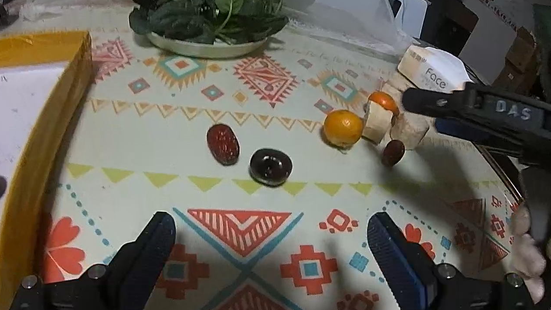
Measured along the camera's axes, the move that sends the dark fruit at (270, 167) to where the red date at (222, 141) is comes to 0.033 meters left, 0.017 meters up and 0.007 meters forward.
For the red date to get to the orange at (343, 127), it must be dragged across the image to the right.
